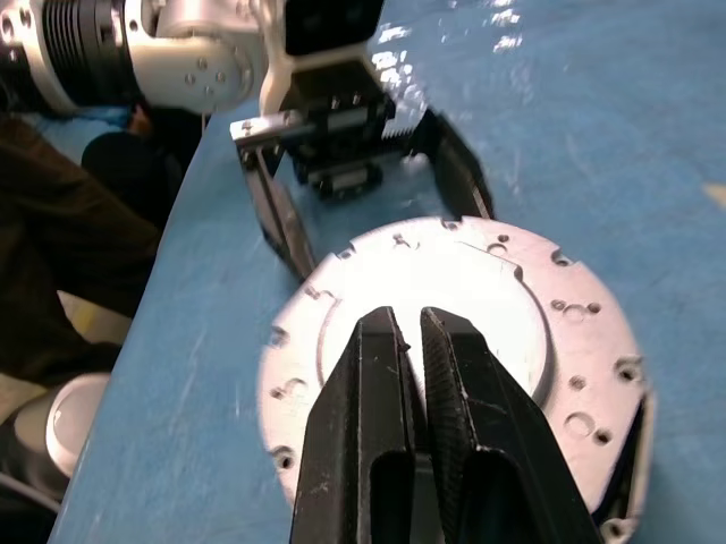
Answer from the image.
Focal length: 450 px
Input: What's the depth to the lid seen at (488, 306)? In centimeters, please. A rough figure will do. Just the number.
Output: 11
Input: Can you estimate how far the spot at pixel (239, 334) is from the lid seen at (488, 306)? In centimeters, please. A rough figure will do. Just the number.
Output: 13
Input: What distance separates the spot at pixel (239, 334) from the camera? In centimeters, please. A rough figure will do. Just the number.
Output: 20
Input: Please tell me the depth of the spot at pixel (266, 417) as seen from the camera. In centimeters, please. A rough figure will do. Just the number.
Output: 10
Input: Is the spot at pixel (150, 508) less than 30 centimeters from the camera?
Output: yes
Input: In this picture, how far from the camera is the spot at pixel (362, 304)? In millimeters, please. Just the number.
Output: 116
